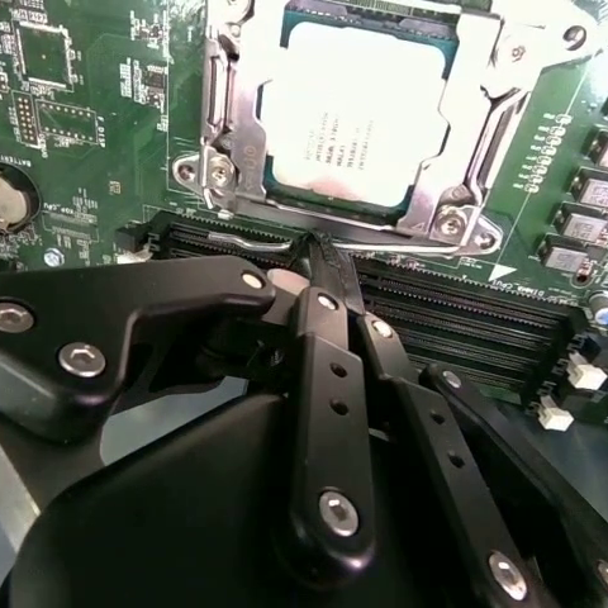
Question: Which is nearer to us in this shot, the green board or the silver-grey cpu?
Answer: The silver-grey cpu.

Question: Do you know how wide the silver-grey cpu is?
Answer: 49 mm.

